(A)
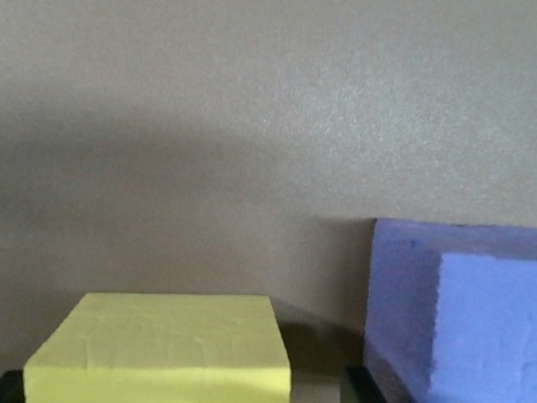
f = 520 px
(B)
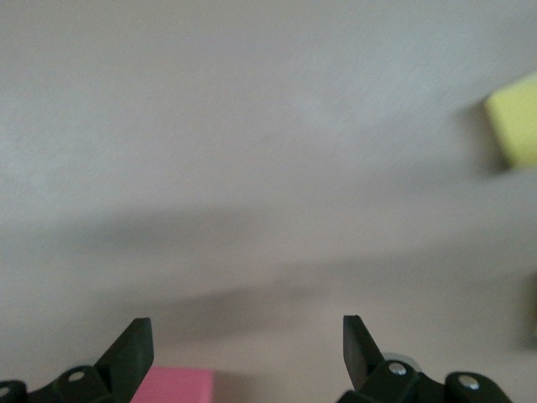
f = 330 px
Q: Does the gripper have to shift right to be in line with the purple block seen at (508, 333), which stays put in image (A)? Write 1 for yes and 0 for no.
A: 1
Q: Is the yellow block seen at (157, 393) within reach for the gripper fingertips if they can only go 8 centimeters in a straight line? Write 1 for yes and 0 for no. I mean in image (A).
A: 1
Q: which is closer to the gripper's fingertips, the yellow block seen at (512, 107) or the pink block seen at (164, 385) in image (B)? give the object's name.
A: the pink block
